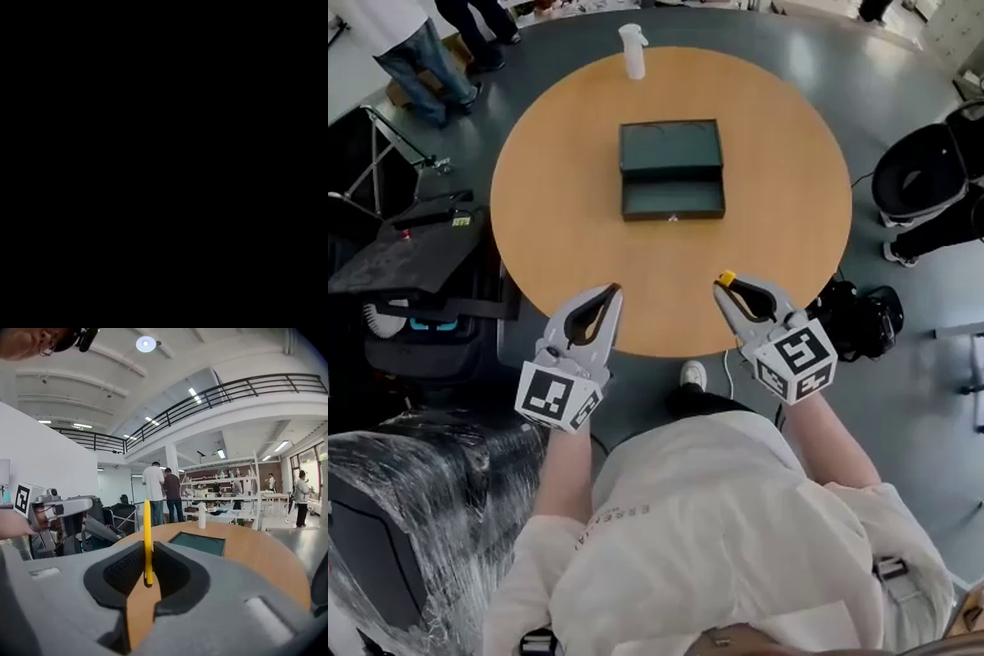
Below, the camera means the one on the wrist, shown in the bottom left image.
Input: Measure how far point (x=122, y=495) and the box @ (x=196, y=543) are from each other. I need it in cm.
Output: 520 cm.
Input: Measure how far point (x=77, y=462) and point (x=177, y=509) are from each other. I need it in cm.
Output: 252 cm.
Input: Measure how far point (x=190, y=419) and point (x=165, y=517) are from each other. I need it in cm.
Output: 268 cm.
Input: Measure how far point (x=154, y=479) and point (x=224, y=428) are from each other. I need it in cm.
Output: 209 cm.
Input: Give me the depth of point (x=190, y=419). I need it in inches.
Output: 84 in.
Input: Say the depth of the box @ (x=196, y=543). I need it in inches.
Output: 16 in.
